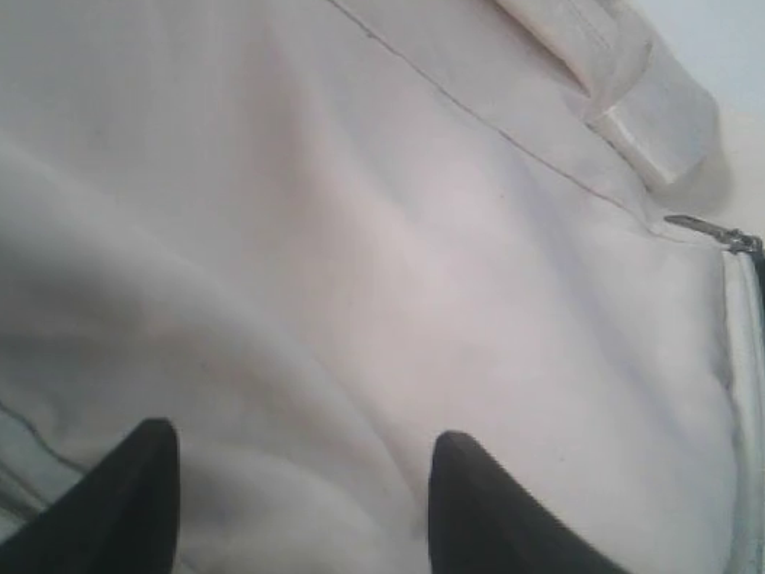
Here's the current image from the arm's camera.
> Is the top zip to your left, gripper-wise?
No
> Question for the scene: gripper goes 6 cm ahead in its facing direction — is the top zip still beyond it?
Yes
